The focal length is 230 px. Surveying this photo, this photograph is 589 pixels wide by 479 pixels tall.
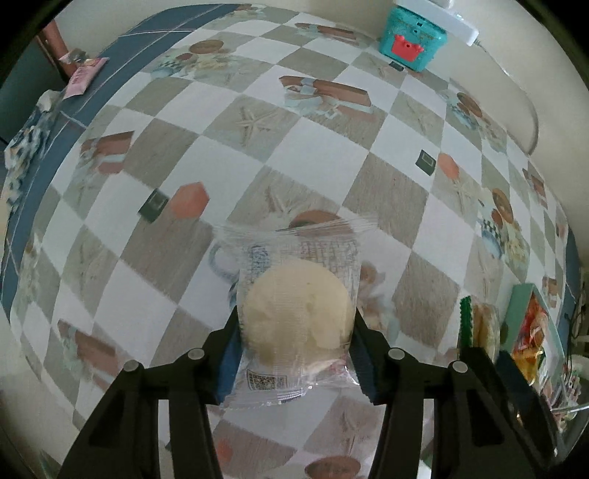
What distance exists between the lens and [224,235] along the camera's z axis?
158mm

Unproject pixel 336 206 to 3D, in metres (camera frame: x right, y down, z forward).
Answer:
(0.033, -0.036, 0.170)

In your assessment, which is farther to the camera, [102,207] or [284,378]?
[102,207]

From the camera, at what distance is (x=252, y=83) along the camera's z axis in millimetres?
186

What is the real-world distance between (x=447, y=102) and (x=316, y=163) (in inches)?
9.84

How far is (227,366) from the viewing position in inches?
3.13

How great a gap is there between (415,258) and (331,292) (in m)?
0.109

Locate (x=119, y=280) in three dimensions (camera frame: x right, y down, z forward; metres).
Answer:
(-0.144, 0.023, 0.146)

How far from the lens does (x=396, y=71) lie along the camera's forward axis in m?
0.213

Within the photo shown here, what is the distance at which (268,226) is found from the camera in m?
0.163

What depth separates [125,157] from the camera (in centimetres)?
16.2

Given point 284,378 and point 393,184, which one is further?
point 393,184

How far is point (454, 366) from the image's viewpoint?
0.063 meters

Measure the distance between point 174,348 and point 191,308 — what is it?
36 millimetres

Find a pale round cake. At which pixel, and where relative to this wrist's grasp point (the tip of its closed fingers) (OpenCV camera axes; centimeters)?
(296, 311), offset (0.2, -0.8, -2.9)

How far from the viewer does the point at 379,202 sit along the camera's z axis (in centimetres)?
17.4

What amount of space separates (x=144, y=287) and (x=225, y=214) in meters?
0.087

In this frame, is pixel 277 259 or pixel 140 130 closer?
pixel 277 259
